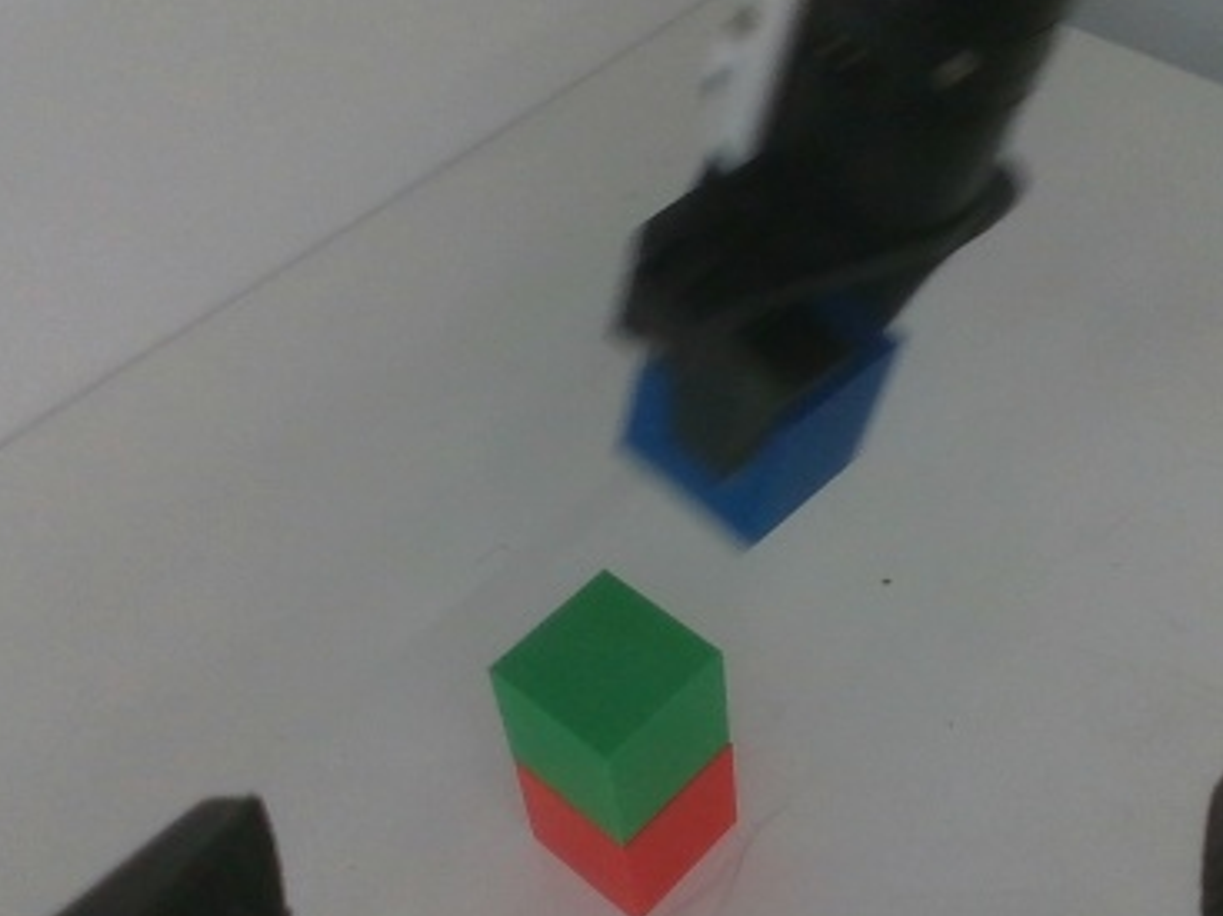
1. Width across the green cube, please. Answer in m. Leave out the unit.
0.068
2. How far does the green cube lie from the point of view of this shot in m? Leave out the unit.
0.446
